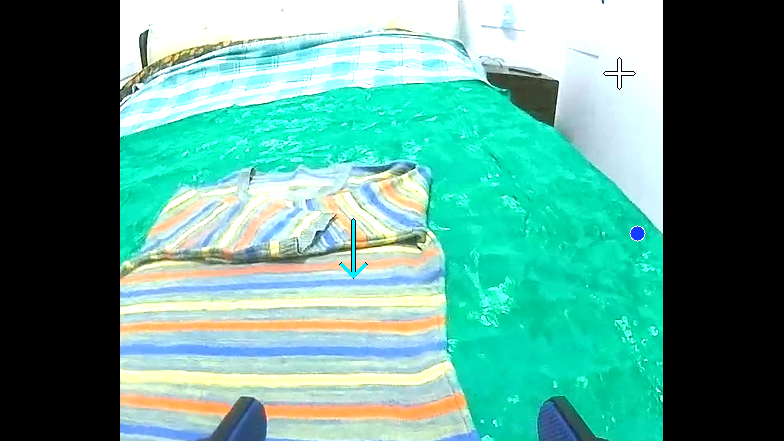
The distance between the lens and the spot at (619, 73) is 131.9 cm.
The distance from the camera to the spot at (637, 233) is 36.9 cm.
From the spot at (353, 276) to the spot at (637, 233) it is 32.7 cm.
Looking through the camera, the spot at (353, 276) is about 33.8 cm away.
